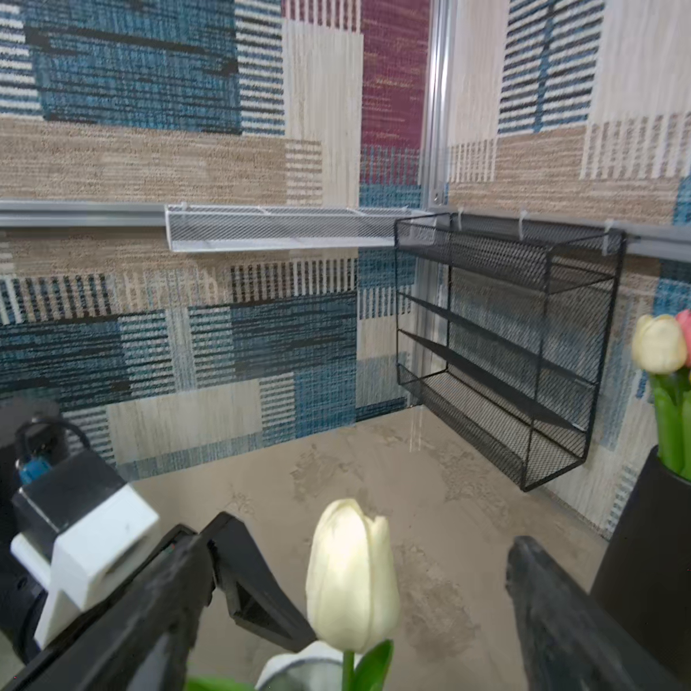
### How wide is the tulip @ (350, 573), so I know how far to open the claw (centimeters)?
3

### Distance, the tulip @ (350, 573) to the black vase @ (665, 570) (centimeters)?
36

### Work out whether the black vase @ (665, 570) or the tulip @ (350, 573) is the more distant one.
black vase

